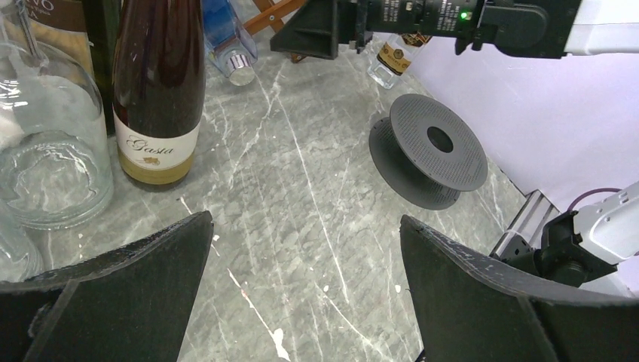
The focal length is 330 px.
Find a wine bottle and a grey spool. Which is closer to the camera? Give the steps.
Wine bottle: pixel (74, 24), depth ≈ 25.1 cm
Grey spool: pixel (433, 166), depth ≈ 49.2 cm
Depths: 25.1 < 49.2
Closer: wine bottle
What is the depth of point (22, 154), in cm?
28.7
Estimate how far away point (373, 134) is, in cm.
57.2
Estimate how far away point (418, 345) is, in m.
0.40
